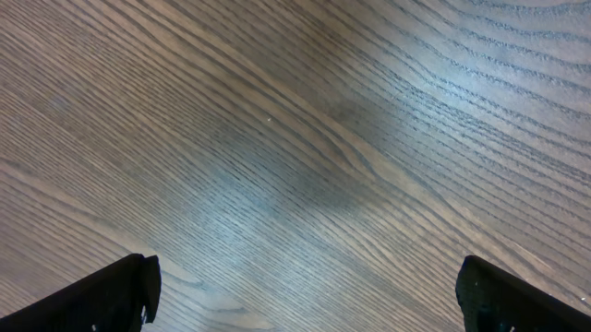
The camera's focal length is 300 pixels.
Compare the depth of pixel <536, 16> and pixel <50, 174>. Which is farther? pixel <50, 174>
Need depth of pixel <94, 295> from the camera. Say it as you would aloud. sixty-nine millimetres
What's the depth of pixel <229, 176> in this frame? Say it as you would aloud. two hundred two millimetres
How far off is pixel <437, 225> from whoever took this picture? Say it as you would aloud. one hundred ninety-four millimetres
